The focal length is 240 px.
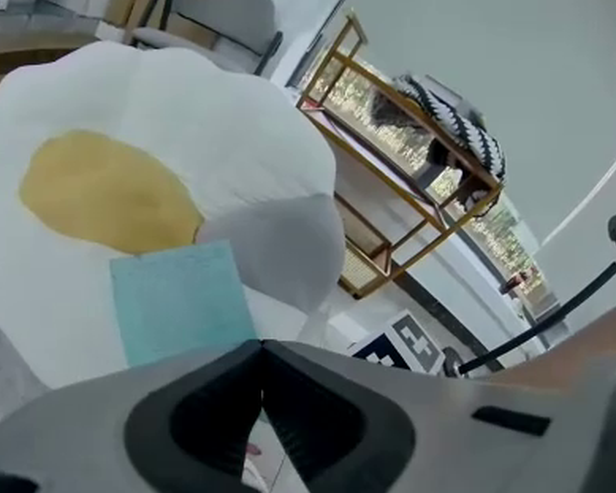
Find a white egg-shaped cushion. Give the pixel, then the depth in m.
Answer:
[228, 124], 0.530 m

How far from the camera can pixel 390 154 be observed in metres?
1.34

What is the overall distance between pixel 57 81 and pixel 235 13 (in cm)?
81.3

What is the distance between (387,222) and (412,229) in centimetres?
13.6

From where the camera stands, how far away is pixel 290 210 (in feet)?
1.62

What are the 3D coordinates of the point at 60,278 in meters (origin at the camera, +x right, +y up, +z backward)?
(-0.339, -0.054, -0.226)

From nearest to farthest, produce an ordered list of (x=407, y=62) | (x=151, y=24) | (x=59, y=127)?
(x=59, y=127), (x=151, y=24), (x=407, y=62)

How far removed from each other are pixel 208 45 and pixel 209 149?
81.7cm

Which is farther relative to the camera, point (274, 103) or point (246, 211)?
point (274, 103)

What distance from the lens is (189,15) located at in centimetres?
63.6

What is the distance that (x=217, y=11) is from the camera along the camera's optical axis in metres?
0.69

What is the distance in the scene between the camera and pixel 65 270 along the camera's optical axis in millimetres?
235

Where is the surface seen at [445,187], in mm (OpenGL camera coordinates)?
(814, 325, -1325)

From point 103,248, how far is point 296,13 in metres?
1.13

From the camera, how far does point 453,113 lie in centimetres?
55.6

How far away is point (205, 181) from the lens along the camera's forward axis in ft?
1.75

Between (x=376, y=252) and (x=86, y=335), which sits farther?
(x=376, y=252)

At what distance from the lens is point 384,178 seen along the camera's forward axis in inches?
28.58
